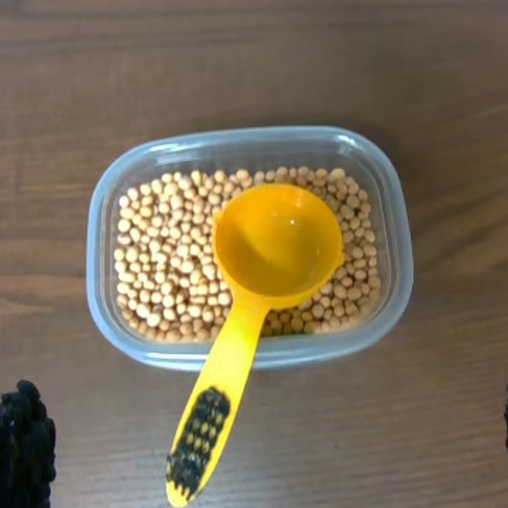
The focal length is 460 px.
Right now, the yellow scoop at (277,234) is 15.6 cm from the gripper tips.
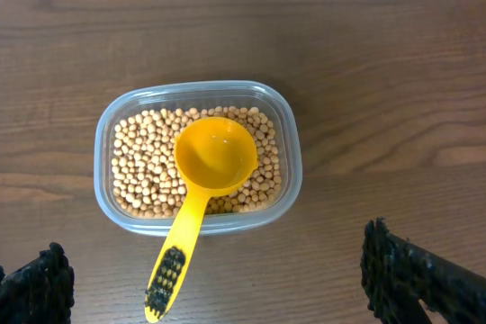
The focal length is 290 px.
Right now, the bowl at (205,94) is 17.5 cm from the gripper tips.
